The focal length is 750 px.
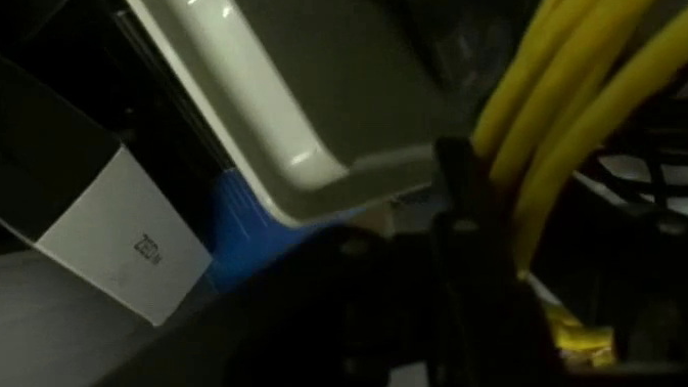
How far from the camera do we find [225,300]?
0.11 m

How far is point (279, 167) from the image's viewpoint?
0.619ft

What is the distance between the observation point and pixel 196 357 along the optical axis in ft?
0.31

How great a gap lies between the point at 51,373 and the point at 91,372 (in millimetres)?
21

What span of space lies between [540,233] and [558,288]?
0.45 inches

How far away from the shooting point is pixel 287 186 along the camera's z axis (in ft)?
0.62

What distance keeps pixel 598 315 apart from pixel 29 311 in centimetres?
33.1

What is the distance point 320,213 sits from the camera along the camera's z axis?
0.19 metres

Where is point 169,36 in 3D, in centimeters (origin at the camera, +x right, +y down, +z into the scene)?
(-4.0, -3.6, 17.3)

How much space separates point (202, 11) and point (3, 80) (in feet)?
0.44

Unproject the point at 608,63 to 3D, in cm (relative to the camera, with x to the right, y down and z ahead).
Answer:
(4.6, -2.2, 12.8)

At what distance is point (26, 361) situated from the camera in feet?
1.26

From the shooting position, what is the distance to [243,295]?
10.8cm

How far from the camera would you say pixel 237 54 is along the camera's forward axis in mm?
179

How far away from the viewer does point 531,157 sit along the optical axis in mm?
139

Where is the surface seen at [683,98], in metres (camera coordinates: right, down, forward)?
(0.154, -0.043, 0.334)

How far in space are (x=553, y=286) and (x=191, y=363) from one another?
7.7 centimetres
